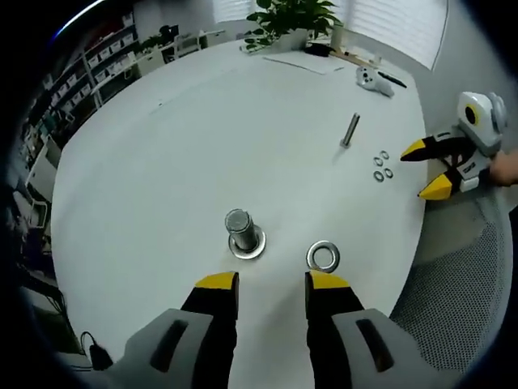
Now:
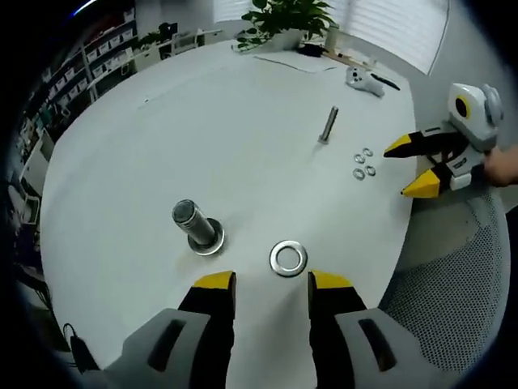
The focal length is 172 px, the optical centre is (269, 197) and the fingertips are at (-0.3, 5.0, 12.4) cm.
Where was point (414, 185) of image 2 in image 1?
[430, 189]
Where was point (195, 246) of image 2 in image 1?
[236, 251]
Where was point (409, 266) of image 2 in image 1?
[424, 261]
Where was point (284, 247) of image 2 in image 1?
[319, 247]
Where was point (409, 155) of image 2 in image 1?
[423, 158]
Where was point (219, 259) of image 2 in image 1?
[258, 262]
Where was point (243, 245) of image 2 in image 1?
[281, 247]
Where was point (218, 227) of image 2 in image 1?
[260, 232]
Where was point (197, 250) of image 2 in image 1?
[238, 253]
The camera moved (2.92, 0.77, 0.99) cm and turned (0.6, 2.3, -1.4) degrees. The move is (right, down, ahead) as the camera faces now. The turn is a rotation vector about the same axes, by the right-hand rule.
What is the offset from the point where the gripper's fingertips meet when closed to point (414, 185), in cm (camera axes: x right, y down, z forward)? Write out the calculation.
Match in image 1: (430, 189)
Lens distortion: large, but it mostly cancels out here
With the camera's turn undone = (430, 189) rotated by (-0.6, -2.3, 1.4) degrees = (418, 195)
Parallax in y = 195 - 185 = 10 px
Pixels from centre = 195 - 197 = -2 px
Depth = (focal length · move down - pixels from centre · move ahead) / parallax = (172 · 0.77 - (-2) · 0.99) / 10 = (132.44 - (-1.98)) / 10 = 134.42 / 10 = 13.4 cm
Right of the camera ≈ 15.5 cm
Down from the camera ≈ -1.2 cm
From the fingertips = (right, down, depth) - fingertips = (15.5, -1.2, 13.4) - (-0.3, 5.0, 12.4) = (15.8, -6.2, 1.0) cm
Between the fingers? no
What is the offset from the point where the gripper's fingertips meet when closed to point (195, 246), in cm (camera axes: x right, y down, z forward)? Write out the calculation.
Match in image 1: (236, 251)
Lens distortion: too large to triangulate
Depth ≈ 14.0 cm
Right of the camera ≈ -6.7 cm
Down from the camera ≈ 4.5 cm
From the fingertips = (right, down, depth) - fingertips = (-6.7, 4.5, 14.0) - (-0.3, 5.0, 12.4) = (-6.4, -0.5, 1.6) cm
Between the fingers? no
